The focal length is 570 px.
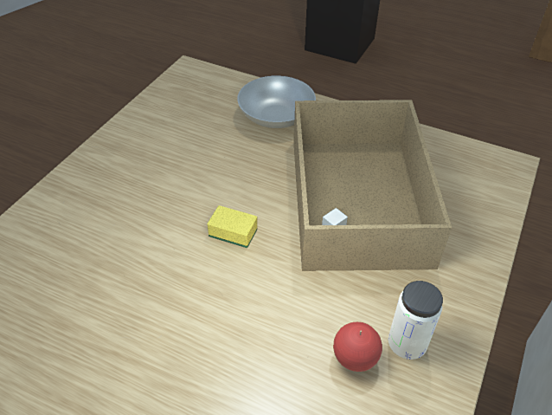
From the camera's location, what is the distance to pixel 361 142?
1.34m

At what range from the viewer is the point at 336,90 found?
2679mm

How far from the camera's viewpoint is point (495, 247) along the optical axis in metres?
1.13

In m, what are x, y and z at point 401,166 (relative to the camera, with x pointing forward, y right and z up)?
(1.288, 0.283, 0.092)

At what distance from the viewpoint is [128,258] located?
1.10m

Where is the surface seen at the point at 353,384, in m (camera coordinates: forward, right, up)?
(0.926, 0.126, -0.287)

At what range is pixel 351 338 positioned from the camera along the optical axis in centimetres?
90.4

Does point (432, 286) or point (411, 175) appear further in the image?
point (411, 175)

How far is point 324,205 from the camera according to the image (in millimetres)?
1201

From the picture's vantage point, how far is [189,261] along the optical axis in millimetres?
1099

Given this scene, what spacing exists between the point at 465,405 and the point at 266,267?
1.373 ft

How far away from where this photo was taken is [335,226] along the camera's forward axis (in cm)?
100.3

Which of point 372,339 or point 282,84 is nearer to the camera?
point 372,339

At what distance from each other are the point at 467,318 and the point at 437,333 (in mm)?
67

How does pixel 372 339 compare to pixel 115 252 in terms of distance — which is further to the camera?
pixel 115 252

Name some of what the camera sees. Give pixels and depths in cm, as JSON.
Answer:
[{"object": "sponge", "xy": [232, 226], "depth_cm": 110.9}, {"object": "jar", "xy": [415, 319], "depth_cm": 87.1}, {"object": "bowl", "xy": [273, 100], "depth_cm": 145.3}, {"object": "block", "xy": [335, 218], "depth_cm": 113.5}]

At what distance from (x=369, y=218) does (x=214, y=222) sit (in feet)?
1.05

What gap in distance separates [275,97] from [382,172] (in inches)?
14.29
